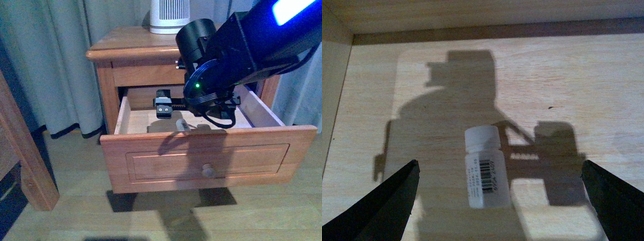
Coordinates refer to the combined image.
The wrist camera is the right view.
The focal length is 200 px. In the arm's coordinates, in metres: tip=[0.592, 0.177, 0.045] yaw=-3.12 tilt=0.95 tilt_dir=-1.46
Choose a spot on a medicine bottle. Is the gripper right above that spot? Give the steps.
Medicine bottle: at (485, 168)
Spot straight below the gripper: (500, 178)
Error right in the picture ≈ -0.009 m
Error up in the picture ≈ 0.006 m
Picture right, in the arm's axes = (cos(yaw), sin(yaw)) = (cos(-3.12), sin(-3.12)) = (-1.000, -0.022)
Picture up, in the arm's axes = (-sin(yaw), cos(yaw)) = (0.022, -1.000)
Move = error right × picture right + error up × picture up = -0.009 × (-1.000, -0.022) + 0.006 × (0.022, -1.000) = (0.009, -0.006) m
Goal = tip + move = (0.592, 0.177) + (0.009, -0.006) = (0.601, 0.171) m
Length of the move = √(0.009² + (-0.006)²) = 0.011 m
Lined up (within 0.02 m)? 0.011 < 0.02, so yes
